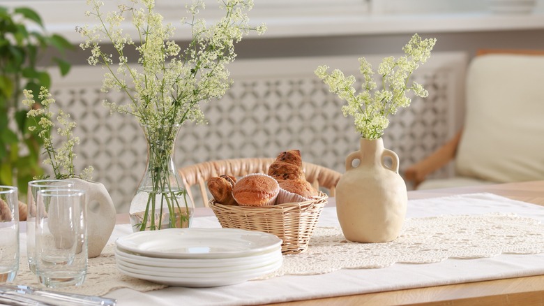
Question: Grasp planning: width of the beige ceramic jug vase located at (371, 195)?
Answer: Somewhere near 0.12 meters.

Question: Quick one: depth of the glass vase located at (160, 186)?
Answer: Looks like 1.98 meters.

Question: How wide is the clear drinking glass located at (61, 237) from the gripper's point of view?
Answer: Roughly 0.08 meters.

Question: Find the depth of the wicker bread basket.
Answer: The wicker bread basket sits about 1.97 meters away.

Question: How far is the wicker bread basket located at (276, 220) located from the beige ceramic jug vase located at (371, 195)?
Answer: Estimated: 0.20 meters.

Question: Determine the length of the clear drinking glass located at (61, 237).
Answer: It comes to about 0.14 meters.

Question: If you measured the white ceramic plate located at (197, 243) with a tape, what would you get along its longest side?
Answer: close to 0.26 meters

